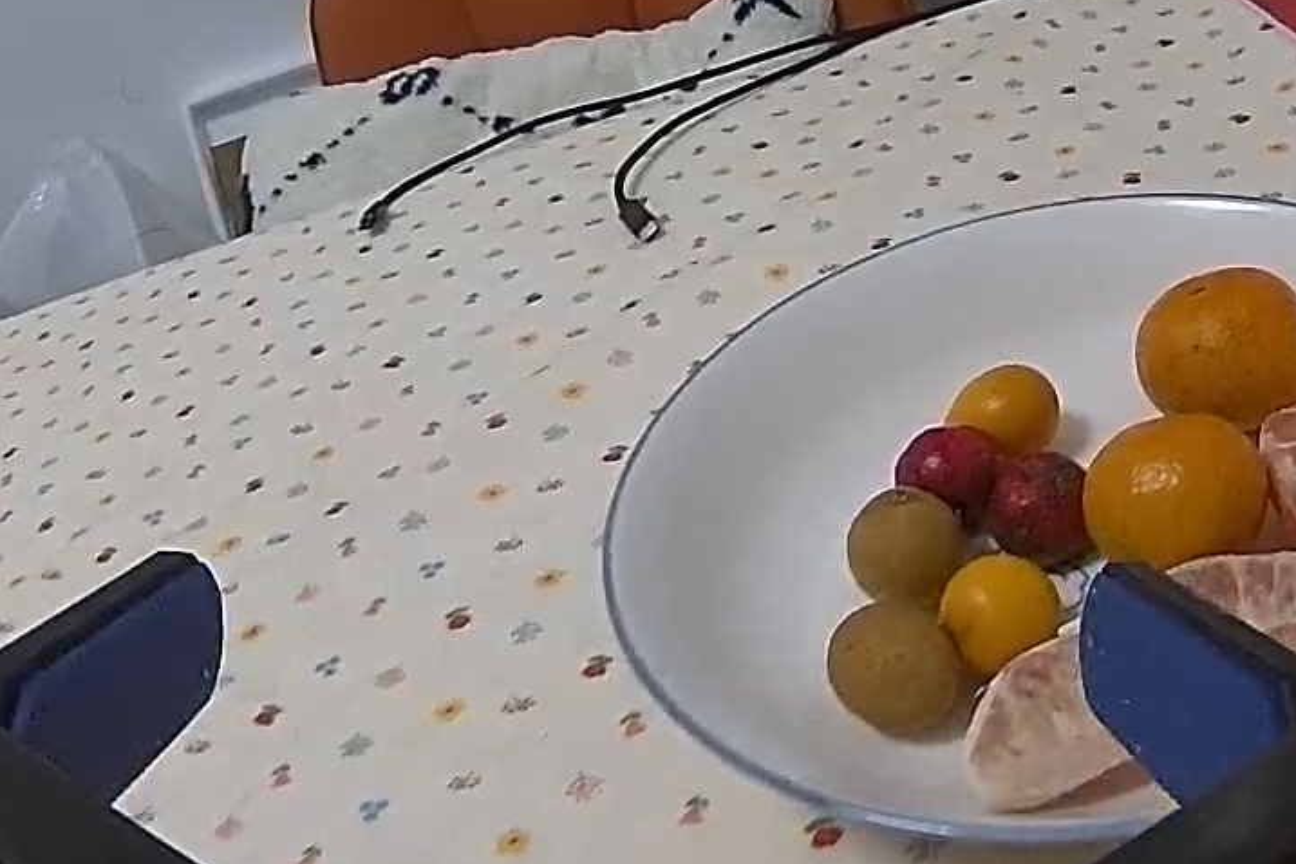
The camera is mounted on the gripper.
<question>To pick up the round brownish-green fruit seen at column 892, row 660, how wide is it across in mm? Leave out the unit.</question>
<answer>24</answer>
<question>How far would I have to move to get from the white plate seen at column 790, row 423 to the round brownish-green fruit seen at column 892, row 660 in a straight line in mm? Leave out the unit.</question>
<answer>92</answer>
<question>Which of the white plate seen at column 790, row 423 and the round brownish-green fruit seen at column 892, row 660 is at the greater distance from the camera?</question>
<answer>white plate</answer>
